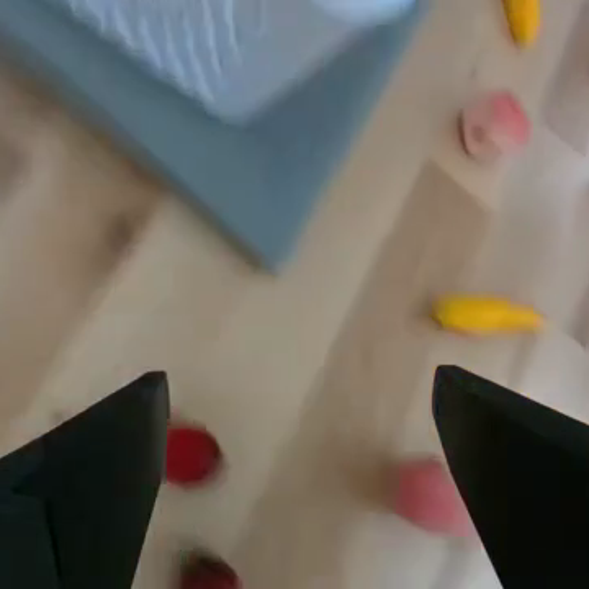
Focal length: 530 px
<question>How far forward is the red fruit at [192, 452], measured from the fingertips along where the gripper points, in inches? Digits only.</question>
<answer>2.0</answer>
<question>Alignment to the red fruit at [192, 452], two components please: lateral and vertical. I need it in inches.</question>
<answer>1.2 to the left / 2.1 down</answer>
